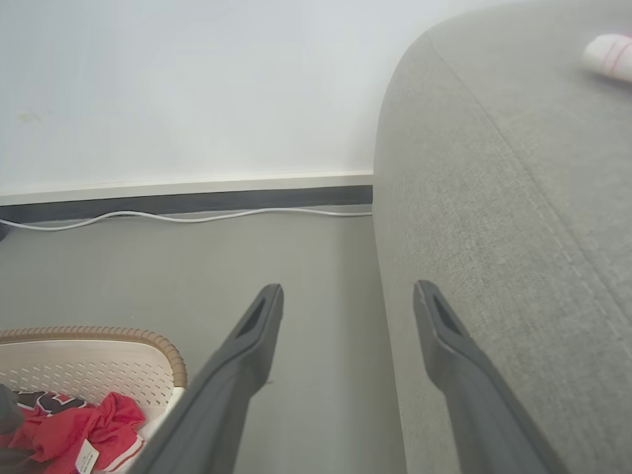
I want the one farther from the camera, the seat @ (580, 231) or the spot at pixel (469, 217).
That's the spot at pixel (469, 217).
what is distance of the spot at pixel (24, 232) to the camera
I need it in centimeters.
It's roughly 71.5 cm from the lens.
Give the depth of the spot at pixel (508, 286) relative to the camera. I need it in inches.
4.7 in, roughly.
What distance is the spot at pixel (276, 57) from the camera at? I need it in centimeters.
Roughly 50.8 cm.
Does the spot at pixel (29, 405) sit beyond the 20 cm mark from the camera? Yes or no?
Yes.
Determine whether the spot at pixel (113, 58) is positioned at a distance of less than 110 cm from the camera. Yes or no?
Yes.
